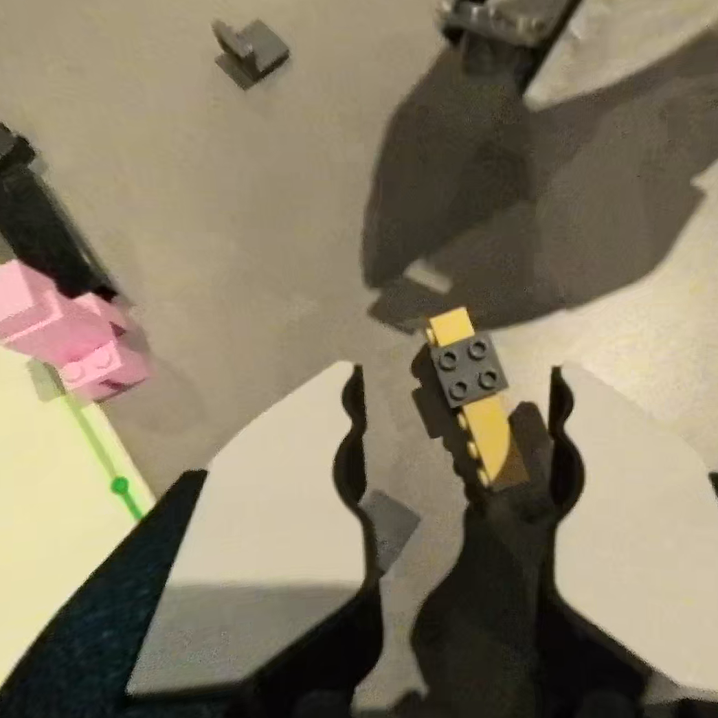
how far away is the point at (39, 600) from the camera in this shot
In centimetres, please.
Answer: Approximately 16.4cm.
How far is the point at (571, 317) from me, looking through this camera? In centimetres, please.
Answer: It's roughly 16.1cm from the lens.
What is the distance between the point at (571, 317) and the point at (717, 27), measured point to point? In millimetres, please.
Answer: Roughly 116mm.
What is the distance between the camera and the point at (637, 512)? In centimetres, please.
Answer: About 7.7cm from the camera.
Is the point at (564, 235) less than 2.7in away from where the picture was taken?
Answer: no
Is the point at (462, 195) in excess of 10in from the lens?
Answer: no
